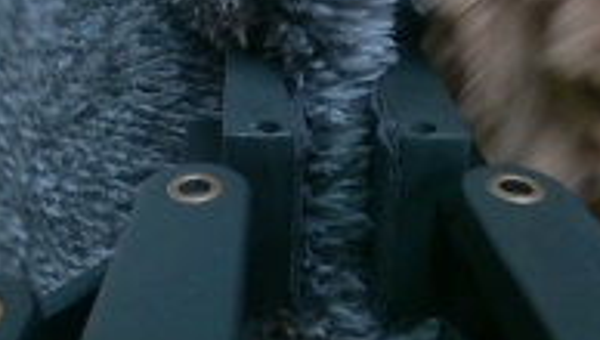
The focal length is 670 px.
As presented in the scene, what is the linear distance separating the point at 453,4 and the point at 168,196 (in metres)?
0.056

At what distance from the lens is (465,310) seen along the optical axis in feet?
0.265

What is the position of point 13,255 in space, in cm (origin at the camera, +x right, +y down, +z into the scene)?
(-5.0, 1.5, 11.8)

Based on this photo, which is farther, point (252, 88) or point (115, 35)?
point (115, 35)

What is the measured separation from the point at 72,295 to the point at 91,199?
1.85 inches

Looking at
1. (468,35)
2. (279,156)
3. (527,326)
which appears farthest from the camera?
(468,35)

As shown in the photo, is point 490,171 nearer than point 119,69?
Yes

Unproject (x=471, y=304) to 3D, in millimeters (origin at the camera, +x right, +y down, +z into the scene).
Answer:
(19, 15, 79)

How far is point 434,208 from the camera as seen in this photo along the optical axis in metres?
0.086

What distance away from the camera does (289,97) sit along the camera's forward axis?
9.3 cm

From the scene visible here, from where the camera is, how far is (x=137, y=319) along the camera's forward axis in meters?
0.059

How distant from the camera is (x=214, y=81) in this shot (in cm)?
11.7

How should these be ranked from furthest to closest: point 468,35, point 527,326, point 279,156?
1. point 468,35
2. point 279,156
3. point 527,326

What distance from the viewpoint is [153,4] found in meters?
0.123

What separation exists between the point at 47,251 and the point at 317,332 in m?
0.051

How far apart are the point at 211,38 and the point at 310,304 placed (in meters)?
0.048

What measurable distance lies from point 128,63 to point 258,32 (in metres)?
0.032

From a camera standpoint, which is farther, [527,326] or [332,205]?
[332,205]

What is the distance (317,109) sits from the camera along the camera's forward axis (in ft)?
0.318

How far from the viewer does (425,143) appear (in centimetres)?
8.3

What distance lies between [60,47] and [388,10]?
0.068m

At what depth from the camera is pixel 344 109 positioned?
0.318ft

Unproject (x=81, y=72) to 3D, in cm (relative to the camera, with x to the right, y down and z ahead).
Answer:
(-4.2, -1.9, 12.6)
